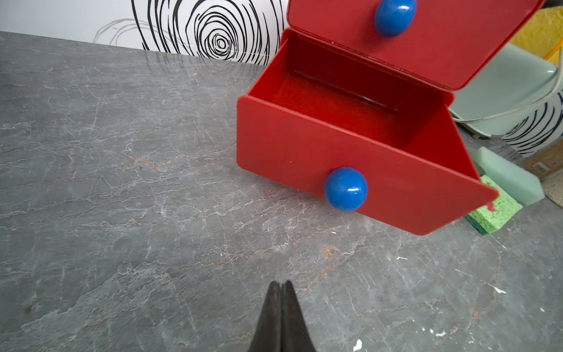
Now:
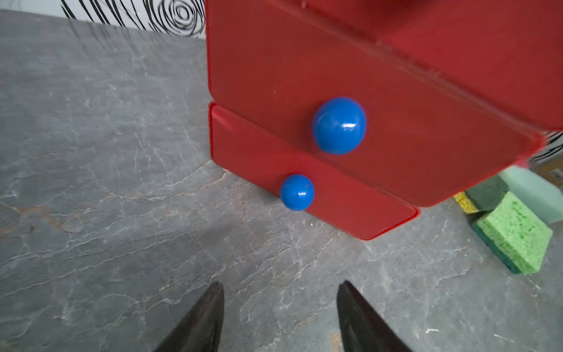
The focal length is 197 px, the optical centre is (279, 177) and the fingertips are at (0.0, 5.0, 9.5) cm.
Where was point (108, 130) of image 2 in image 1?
[177, 118]
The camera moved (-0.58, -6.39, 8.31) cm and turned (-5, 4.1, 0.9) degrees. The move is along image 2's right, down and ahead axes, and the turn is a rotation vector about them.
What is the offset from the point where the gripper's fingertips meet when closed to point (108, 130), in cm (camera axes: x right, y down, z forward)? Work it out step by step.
Same point in image 1: (177, 118)
Lens distortion: small
Without the rotation = (177, 118) rotated by (5, -4.1, -0.9) degrees = (154, 98)
Parallax in x = 154 − 108 = 46 px
Pixels from centre = 154 − 279 = -125 px
Depth = (focal length × move right − pixels from centre × move ahead) / parallax = (197 × (-0.58) − (-125) × 8.31) / 46 = (-114.26 − (-1038.75)) / 46 = 924.49 / 46 = 20.1 cm
Right of the camera ≈ -17.5 cm
Down from the camera ≈ -4.5 cm
Offset = (right, down, depth) − fingertips = (-17.5, -4.5, 20.1) − (0.0, 5.0, 9.5) = (-17.5, -9.5, 10.6) cm
Is that point where the fingertips would close? no
